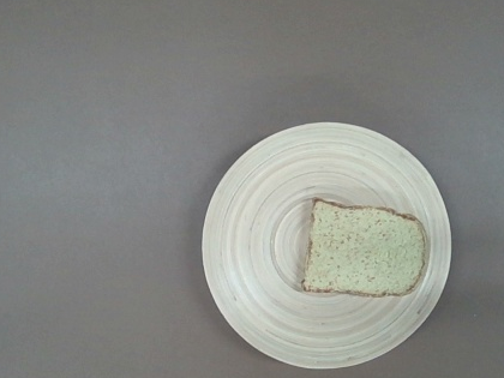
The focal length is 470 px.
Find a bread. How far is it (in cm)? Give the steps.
Location: (369, 251)
Opposite edges: (308, 244), (424, 260)
Size in the image = √((424 - 308)² + (260 - 244)²) = 117 px
Physical size ≈ 14.3 cm
Depth = focal length · physical size / size in the image = 470 · 14.3 / 117 = 57.4 cm
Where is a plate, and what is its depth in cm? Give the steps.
Location: (331, 161)
Opposite edges: (203, 245), (450, 245)
Size in the image = 450 - 203 = 247 px
Physical size ≈ 30.5 cm
Depth = focal length · physical size / size in the image = 470 · 30.5 / 247 = 58.0 cm
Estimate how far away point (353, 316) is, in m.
0.597
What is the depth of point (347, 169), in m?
0.579
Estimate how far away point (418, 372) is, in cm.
62.4
